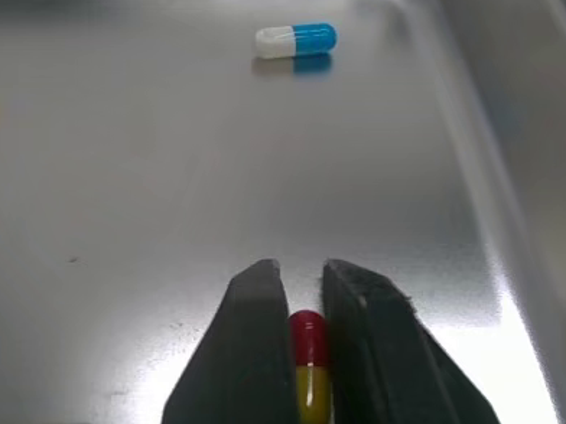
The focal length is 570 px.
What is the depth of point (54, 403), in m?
0.09
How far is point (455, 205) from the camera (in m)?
0.12
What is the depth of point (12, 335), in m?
0.10
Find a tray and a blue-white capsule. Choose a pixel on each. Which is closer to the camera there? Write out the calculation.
Tray: pixel (29, 260), depth ≈ 10.7 cm
Blue-white capsule: pixel (305, 39), depth ≈ 13.5 cm
Compare the depths: 10.7 < 13.5
Closer: tray
